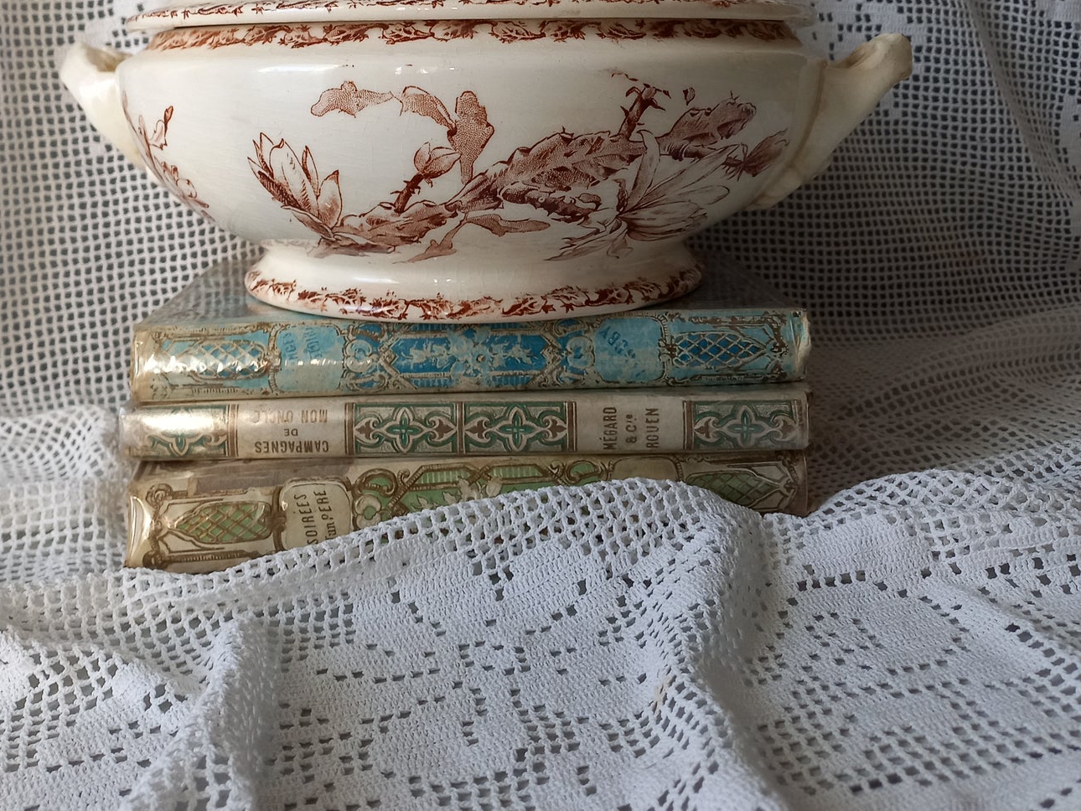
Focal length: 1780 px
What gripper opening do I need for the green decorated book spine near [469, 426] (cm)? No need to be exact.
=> 2
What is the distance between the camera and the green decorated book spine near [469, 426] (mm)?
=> 572
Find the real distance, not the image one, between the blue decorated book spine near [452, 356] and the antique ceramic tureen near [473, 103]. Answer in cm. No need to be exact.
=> 9
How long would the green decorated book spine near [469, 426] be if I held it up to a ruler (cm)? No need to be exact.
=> 22
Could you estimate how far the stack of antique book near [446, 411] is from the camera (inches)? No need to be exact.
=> 22
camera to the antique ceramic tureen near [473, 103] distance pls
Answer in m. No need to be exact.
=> 0.53
